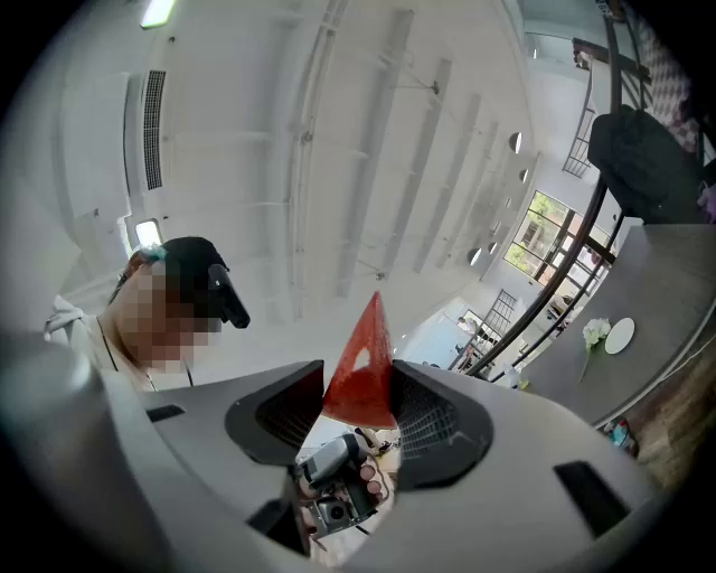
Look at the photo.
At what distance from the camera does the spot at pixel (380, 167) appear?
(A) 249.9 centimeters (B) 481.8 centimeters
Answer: A
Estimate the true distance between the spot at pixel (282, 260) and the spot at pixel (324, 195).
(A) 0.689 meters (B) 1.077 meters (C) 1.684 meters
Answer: B
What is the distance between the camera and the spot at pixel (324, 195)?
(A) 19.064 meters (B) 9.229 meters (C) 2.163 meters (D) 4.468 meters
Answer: C
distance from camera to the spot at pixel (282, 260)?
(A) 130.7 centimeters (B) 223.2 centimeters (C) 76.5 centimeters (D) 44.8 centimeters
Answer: B
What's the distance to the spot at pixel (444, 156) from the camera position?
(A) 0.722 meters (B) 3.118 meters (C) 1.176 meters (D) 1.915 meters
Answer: B
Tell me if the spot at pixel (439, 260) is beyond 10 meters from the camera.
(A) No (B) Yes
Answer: A
